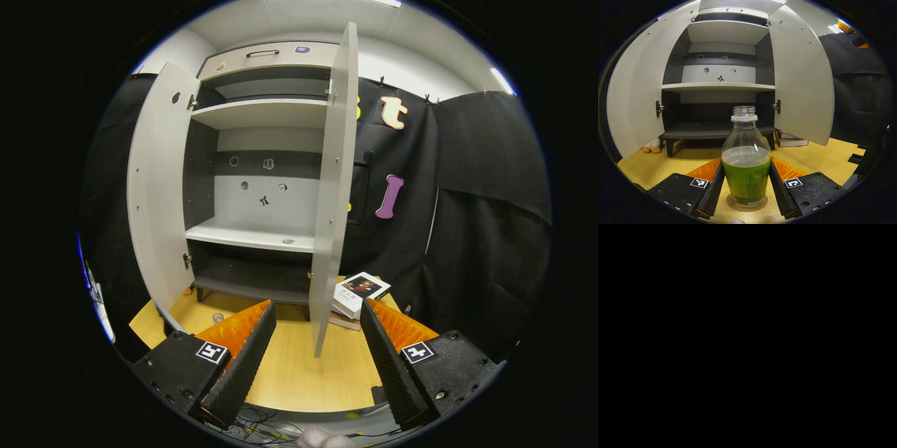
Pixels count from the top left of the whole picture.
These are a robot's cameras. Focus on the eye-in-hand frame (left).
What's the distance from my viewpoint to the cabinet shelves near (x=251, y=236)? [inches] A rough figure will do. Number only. 22
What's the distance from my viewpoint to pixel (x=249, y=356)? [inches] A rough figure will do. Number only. 3
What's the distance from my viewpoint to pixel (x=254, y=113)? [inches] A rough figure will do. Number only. 19
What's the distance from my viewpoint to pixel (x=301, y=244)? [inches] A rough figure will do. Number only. 20
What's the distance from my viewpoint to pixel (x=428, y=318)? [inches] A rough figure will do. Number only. 34
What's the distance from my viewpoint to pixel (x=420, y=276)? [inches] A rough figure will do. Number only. 41
